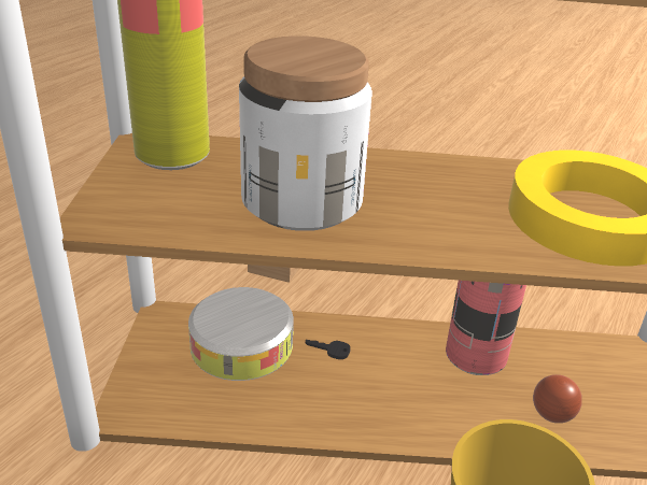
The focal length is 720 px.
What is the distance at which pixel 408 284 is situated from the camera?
27.74 inches

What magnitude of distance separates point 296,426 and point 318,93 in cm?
26.3

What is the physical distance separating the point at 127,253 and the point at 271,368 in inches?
7.33

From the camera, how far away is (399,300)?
2.240 feet

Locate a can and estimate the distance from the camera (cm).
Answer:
(240,333), 57.1 cm

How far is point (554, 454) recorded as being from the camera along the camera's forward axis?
16.30 inches

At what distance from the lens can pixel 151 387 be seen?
56.7 cm

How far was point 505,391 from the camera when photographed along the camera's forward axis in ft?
1.892

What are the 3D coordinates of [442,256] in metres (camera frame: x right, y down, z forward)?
(0.073, 0.009, 0.436)

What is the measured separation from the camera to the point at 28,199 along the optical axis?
40.6 cm

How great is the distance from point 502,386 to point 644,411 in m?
0.114

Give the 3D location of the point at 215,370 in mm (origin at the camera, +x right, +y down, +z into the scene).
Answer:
(-85, 101, 569)

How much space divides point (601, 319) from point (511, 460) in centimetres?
28.8

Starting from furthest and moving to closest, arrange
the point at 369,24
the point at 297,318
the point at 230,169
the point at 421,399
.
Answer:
the point at 369,24 → the point at 297,318 → the point at 421,399 → the point at 230,169

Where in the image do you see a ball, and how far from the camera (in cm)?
(557, 398), 53.0 cm

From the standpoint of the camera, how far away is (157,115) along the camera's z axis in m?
0.483

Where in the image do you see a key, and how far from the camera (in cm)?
[332,348], 60.6 cm

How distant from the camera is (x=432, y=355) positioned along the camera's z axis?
0.609 metres

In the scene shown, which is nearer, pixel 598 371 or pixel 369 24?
pixel 598 371
